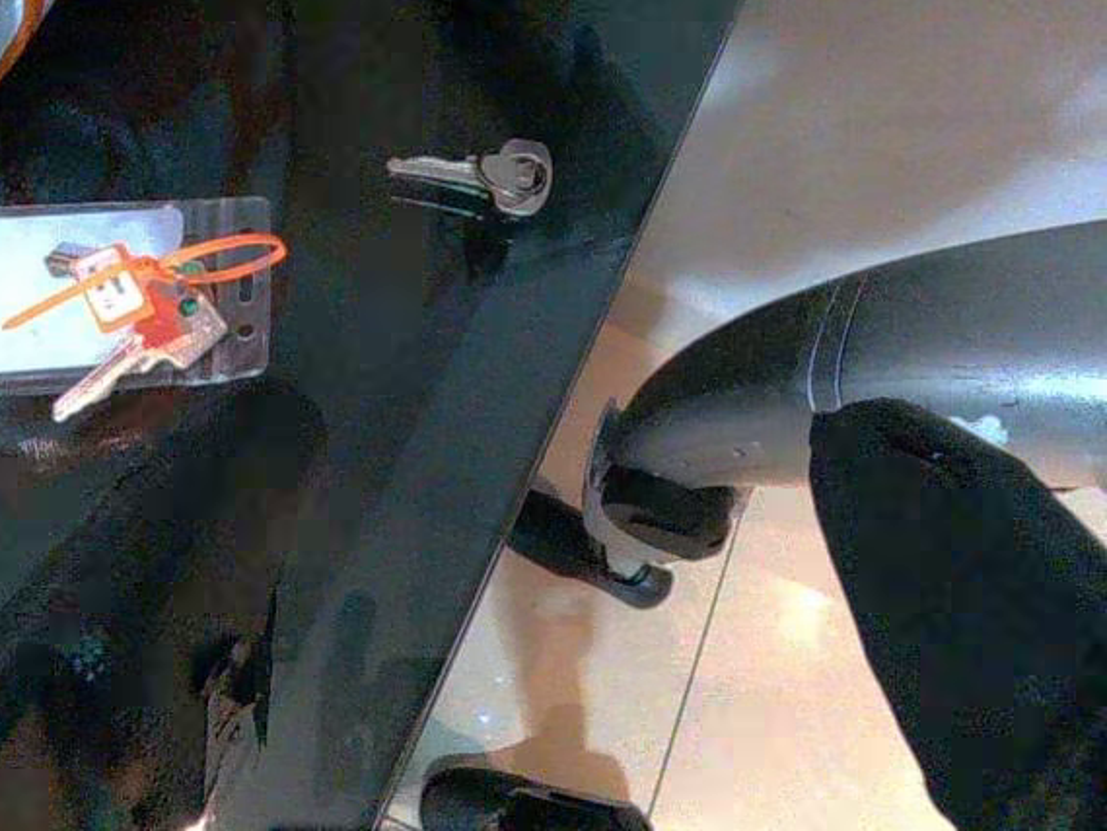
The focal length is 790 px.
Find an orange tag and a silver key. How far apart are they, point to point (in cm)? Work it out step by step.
Orange tag: pixel (119, 300), depth ≈ 20.2 cm
Silver key: pixel (512, 178), depth ≈ 26.0 cm
Offset across the image ≈ 11.2 cm
Depth offset = 26.0 - 20.2 = 5.8 cm
Total distance = √(offset across the image² + depth offset²) = √(11.2² + 5.8²) = 12.6 cm
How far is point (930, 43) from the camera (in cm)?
47.4
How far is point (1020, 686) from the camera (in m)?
0.065
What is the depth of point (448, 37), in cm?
28.8
